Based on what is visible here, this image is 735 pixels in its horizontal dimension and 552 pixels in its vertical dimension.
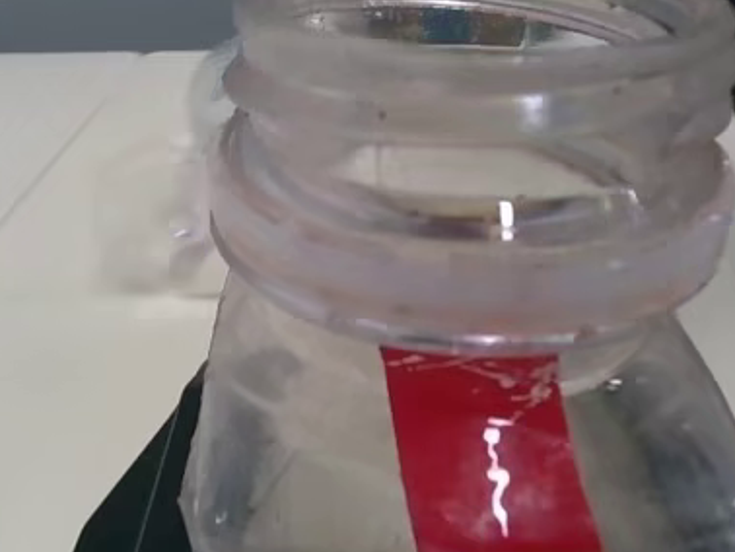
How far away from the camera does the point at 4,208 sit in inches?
15.88

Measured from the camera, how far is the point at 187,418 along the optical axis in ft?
0.253

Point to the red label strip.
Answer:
[496, 541]

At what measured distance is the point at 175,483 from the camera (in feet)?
0.227

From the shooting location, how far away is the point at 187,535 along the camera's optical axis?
2.55 inches

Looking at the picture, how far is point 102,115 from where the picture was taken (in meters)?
0.510

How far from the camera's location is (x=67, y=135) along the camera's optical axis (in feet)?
1.588

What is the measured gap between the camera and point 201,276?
0.348 metres

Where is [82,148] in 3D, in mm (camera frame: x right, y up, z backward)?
(-173, 78, -465)

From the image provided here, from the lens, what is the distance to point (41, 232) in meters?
0.382
